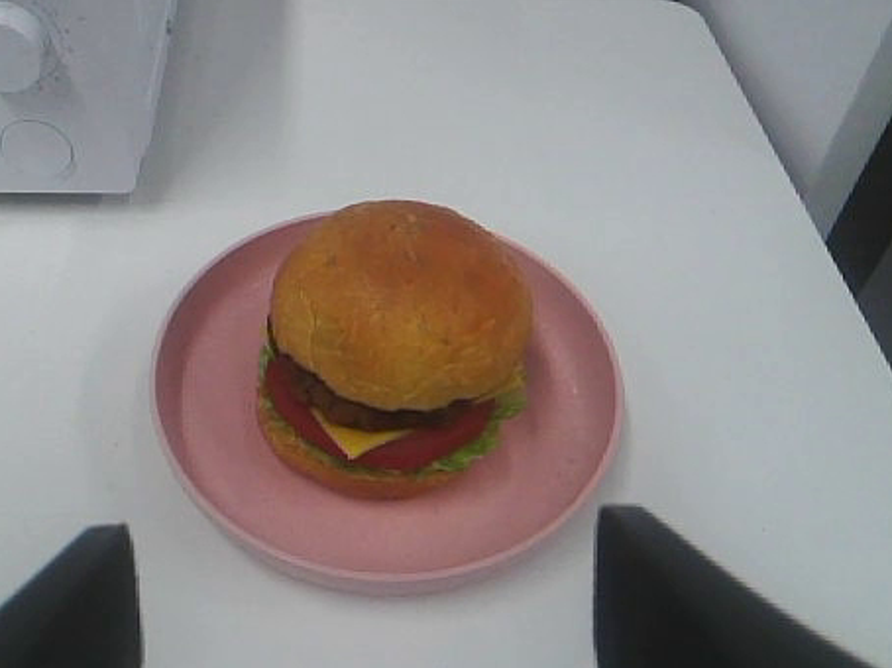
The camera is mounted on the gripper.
Work out how far the gripper fingertips are from the burger at (390, 366). Measure in cm. Just the number.
Answer:
24.3
Horizontal alignment with the pink plate at (446, 537) requires moving which way, left or right?
Answer:
right
Estimate depth: the pink plate at (446, 537). Measure in cm. Just the number.
Answer:
39.7
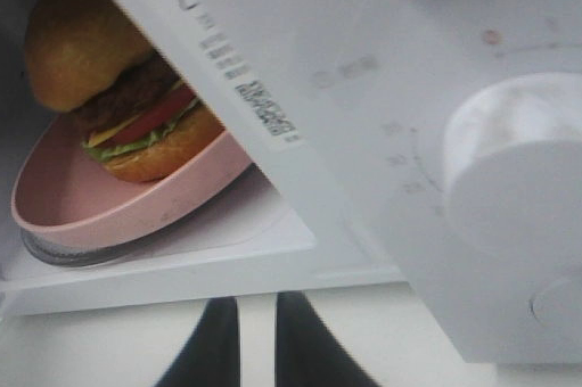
Work out how far the gripper fingertips are from the burger at (96, 71). Measure in cm. Just the number.
Answer:
19.2
Horizontal alignment with the microwave at (409, 88) requires moving which way, left or right?
Answer:
right
Estimate depth: the pink plate at (67, 202). Measure in cm. Just the number.
Answer:
34.3
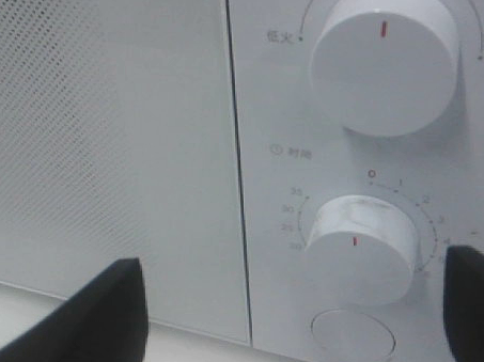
Work out how far the gripper fingertips are from the microwave at (277, 107). Measure in cm. Just the number.
Answer:
7.2
